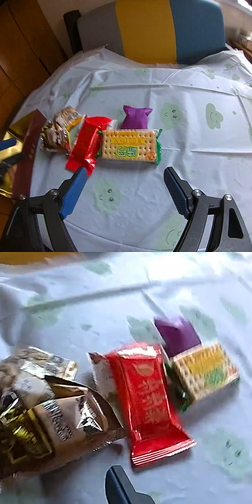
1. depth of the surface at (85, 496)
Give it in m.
around 0.182 m
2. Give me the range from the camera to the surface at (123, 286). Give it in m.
around 0.360 m
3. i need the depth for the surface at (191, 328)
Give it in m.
around 0.286 m
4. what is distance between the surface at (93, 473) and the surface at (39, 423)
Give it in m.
around 0.062 m
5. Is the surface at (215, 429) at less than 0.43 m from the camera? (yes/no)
yes
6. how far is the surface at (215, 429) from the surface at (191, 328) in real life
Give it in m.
around 0.116 m
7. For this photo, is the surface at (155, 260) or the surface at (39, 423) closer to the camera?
the surface at (39, 423)
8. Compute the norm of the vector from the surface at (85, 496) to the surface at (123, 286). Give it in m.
around 0.290 m
